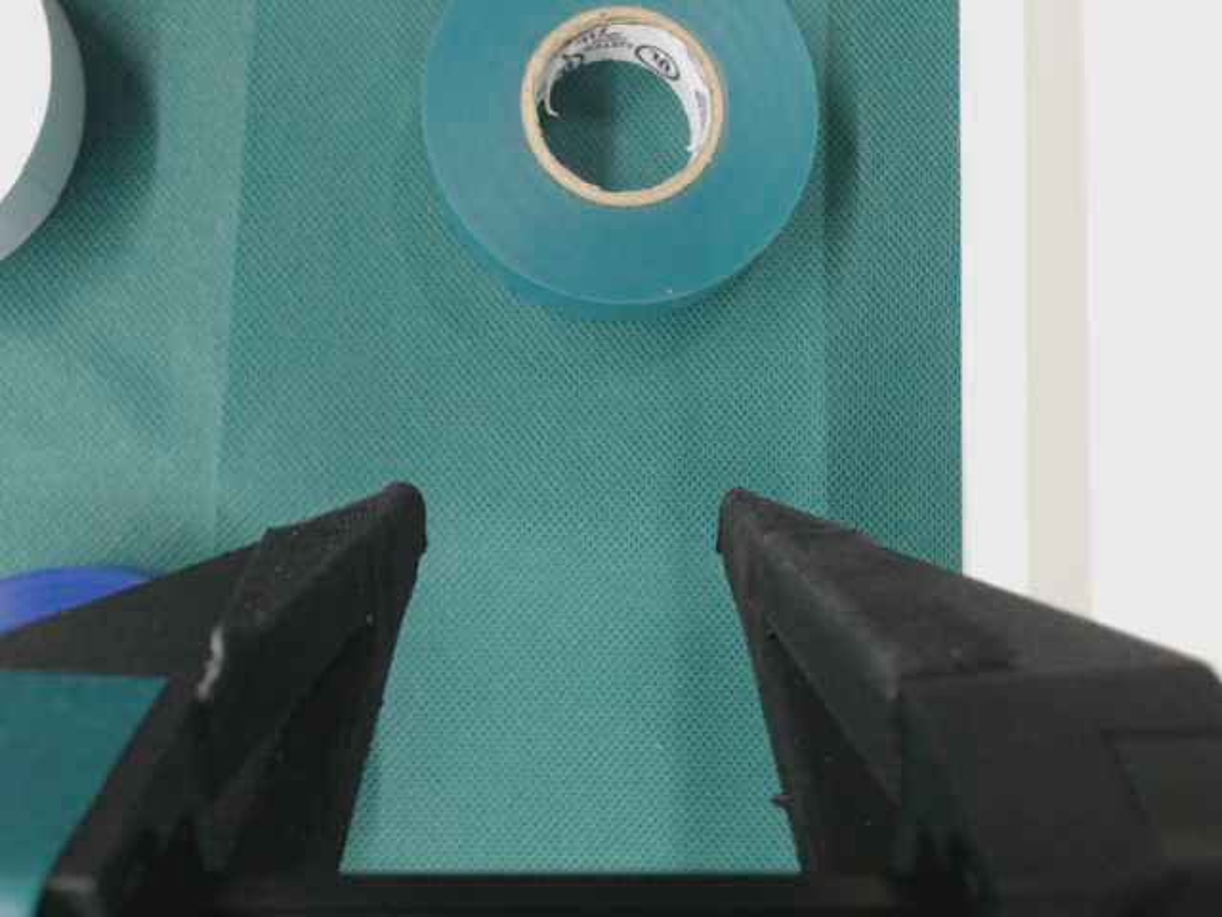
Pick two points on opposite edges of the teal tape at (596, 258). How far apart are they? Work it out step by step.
True span ≈ 6.9 cm
Opposite edges: (430, 159), (812, 159)
Apparent span = 812 - 430 = 382 px
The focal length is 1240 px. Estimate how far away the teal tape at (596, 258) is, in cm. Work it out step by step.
Distance from the camera = focal length * true span / apparent span = 1240 * 6.9 / 382 = 22.4 cm
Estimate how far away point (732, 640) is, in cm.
23.8
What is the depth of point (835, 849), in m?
0.12
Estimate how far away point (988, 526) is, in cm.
20.1
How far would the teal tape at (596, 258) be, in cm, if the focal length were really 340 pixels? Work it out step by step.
Distance from the camera = focal length * true span / apparent span = 340 * 6.9 / 382 = 6.1 cm
